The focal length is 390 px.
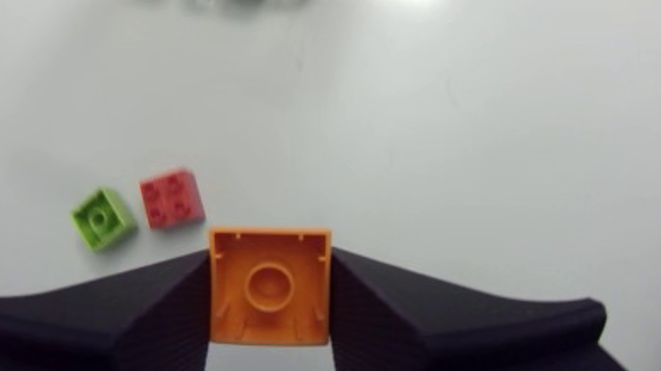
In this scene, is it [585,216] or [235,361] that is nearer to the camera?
[235,361]

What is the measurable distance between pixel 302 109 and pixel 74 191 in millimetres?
172

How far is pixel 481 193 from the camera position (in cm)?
24.3

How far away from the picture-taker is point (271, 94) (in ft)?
0.805

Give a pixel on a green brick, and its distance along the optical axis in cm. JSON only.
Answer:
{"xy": [101, 220], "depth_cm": 21.4}

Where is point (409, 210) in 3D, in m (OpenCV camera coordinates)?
(0.050, 0.016, 0.239)

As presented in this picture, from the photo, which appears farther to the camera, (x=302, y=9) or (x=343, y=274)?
(x=302, y=9)

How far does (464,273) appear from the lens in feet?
0.773

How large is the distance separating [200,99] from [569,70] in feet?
0.935

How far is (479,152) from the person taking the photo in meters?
0.246

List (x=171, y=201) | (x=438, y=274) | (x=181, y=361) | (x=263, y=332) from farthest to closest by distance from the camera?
(x=438, y=274) > (x=171, y=201) > (x=263, y=332) > (x=181, y=361)

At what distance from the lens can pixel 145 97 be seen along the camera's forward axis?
241 mm

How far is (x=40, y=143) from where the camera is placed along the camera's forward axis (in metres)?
0.233

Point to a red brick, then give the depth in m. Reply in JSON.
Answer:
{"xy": [174, 198], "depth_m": 0.214}

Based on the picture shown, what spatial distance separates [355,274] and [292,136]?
0.172 metres

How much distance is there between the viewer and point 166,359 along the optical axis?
0.196ft

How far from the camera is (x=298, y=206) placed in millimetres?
236

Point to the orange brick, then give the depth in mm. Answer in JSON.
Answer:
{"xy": [270, 286], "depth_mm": 102}

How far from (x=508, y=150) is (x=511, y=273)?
82mm

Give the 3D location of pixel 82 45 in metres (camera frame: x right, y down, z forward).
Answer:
(-0.194, -0.111, 0.245)
